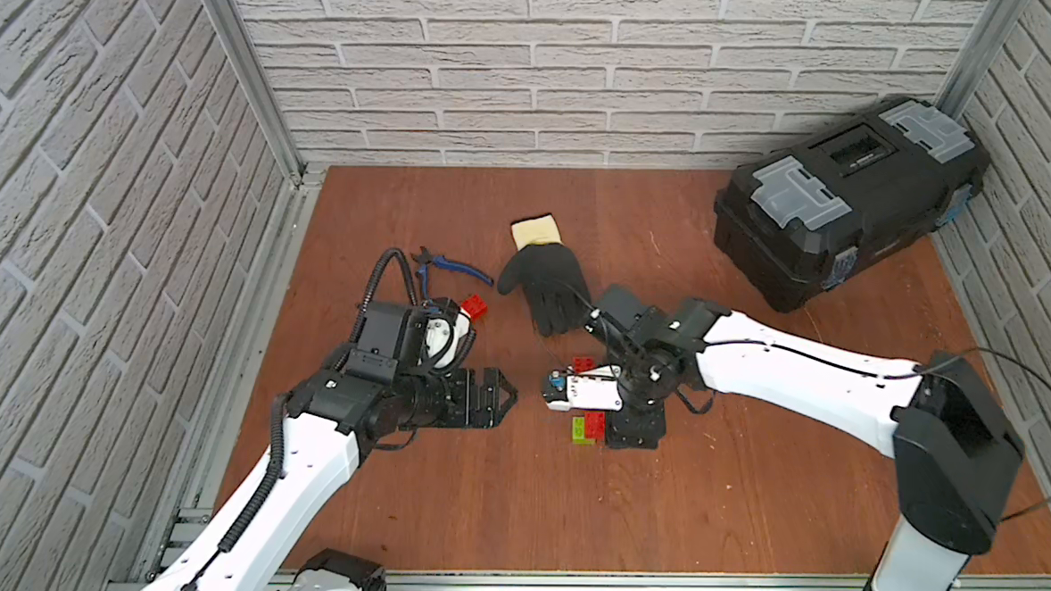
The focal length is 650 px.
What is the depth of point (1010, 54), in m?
1.002
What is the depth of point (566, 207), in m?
1.194
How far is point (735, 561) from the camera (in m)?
0.807
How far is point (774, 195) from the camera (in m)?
0.954
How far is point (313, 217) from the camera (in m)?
1.169
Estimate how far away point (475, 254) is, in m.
1.100
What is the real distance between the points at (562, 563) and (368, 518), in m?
0.258
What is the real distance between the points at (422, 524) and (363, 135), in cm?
70.8
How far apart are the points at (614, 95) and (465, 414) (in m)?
0.654
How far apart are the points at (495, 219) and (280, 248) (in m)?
0.384
